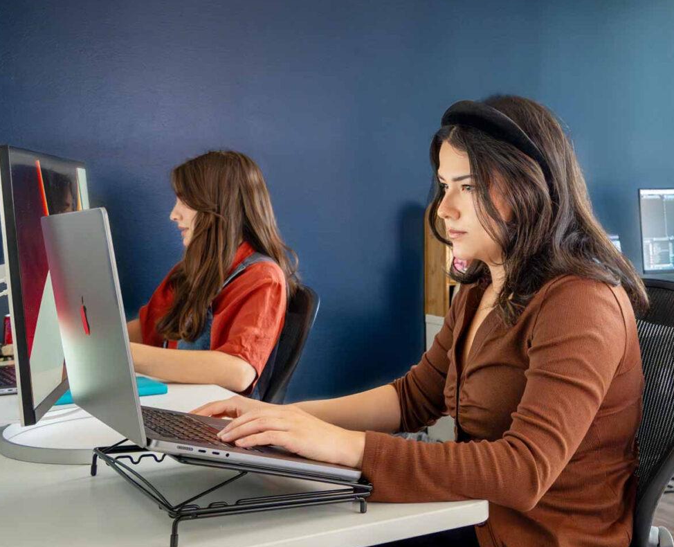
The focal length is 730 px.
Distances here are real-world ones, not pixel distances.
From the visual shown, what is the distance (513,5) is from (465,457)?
10.6 ft

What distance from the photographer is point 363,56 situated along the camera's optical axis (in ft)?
10.8

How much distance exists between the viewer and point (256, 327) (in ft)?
6.15

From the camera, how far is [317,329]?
326 centimetres

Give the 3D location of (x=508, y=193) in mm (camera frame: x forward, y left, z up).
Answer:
(1102, -258, 120)

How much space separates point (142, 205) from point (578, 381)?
222cm

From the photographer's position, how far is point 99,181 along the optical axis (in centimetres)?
278

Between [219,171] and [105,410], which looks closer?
[105,410]

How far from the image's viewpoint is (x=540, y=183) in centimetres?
110

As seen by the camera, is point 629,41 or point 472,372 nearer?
point 472,372

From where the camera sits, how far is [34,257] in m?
1.00

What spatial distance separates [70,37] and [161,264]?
0.90 m

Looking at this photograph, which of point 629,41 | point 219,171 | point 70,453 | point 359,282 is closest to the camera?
point 70,453

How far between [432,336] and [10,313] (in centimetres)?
273

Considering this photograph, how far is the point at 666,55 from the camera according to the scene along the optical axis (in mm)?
4059

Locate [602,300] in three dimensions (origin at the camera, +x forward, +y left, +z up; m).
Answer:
(1.02, -0.37, -0.04)

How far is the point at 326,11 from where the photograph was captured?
320cm

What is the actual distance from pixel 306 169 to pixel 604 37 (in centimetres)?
190

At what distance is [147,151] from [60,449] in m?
1.97

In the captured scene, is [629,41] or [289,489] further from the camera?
[629,41]

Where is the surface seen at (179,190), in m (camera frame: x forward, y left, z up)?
(2.15, 0.46, 0.24)

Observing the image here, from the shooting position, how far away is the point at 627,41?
13.0 ft

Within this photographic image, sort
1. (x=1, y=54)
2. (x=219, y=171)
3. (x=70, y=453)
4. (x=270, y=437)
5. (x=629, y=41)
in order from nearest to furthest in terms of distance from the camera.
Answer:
(x=270, y=437) < (x=70, y=453) < (x=219, y=171) < (x=1, y=54) < (x=629, y=41)
